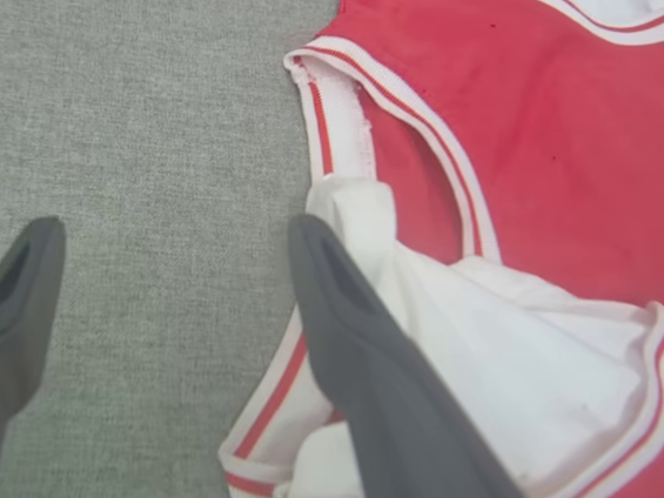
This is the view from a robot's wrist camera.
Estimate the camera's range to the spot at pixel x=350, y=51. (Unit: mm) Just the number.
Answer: 221
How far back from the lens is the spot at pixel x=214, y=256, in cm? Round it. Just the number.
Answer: 18
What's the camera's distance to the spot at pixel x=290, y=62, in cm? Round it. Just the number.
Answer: 22
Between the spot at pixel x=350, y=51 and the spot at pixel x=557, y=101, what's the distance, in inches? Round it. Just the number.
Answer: 3
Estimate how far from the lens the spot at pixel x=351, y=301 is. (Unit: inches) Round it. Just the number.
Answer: 4
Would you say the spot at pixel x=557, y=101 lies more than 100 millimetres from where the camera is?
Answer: Yes.
